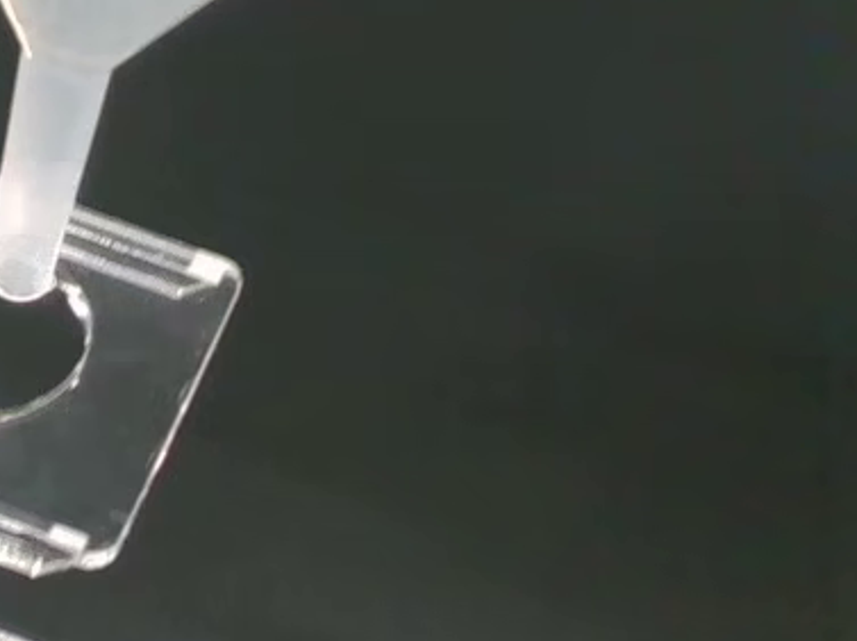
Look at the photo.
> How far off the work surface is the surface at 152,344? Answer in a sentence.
It's 18.8 centimetres up.
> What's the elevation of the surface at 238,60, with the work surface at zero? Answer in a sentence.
Its height is 0.0 centimetres.
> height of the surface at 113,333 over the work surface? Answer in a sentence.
It's 18.8 centimetres up.
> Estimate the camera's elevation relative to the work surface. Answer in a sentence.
The camera is at 37.4 centimetres.
